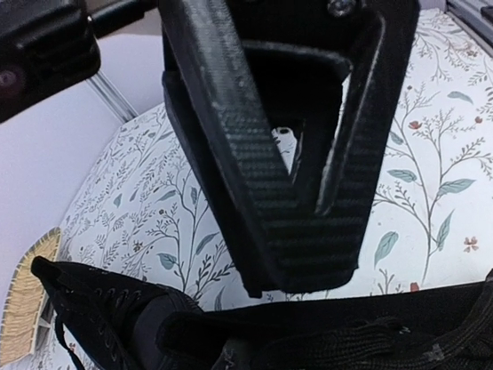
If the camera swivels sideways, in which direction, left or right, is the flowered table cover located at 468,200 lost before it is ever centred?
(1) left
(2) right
(1) left
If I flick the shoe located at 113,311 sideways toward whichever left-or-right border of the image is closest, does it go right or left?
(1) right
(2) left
(2) left
